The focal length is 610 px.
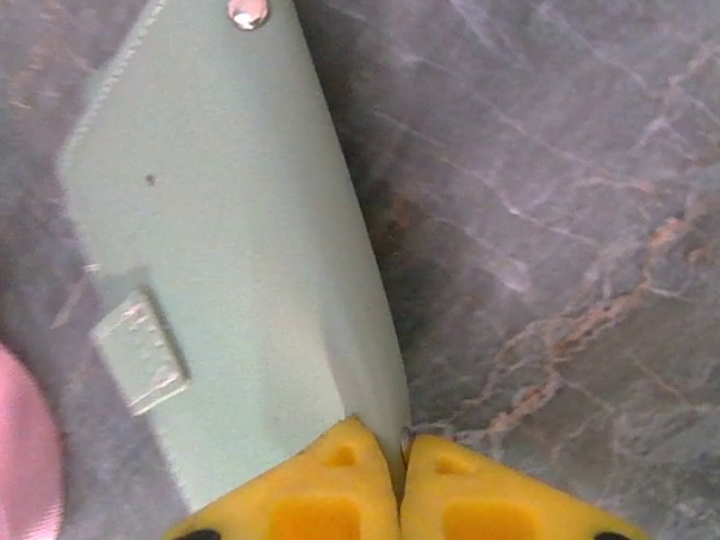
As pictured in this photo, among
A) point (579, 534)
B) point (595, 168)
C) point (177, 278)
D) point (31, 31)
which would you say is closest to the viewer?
point (579, 534)

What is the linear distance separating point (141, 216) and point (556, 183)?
3.15 inches

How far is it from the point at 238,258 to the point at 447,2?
0.06 m

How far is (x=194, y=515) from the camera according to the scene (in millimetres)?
71

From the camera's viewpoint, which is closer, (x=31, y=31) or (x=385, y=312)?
(x=385, y=312)

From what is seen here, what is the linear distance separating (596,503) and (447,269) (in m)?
0.04

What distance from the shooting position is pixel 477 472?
78 millimetres

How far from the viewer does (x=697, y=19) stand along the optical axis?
78 mm

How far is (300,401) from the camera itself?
0.344 ft

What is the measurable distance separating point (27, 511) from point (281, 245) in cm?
13.6

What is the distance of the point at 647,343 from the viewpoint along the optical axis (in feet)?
0.29

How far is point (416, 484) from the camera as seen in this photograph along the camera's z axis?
0.245 feet

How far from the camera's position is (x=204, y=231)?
11.0 centimetres

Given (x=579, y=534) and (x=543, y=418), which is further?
(x=543, y=418)

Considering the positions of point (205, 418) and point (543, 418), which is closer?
point (543, 418)

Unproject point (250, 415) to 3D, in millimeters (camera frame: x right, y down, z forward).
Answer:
(-20, 27, 116)

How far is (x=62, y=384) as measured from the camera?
0.18 metres

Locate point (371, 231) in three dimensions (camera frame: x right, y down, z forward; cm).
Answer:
(0.2, -0.7, 11.3)

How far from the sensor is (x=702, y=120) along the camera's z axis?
0.08 metres

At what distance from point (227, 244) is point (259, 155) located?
0.02 metres

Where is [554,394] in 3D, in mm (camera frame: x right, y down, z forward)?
(32, 20, 98)

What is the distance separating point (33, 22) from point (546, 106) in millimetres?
141

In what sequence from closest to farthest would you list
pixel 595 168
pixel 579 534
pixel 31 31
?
pixel 579 534
pixel 595 168
pixel 31 31
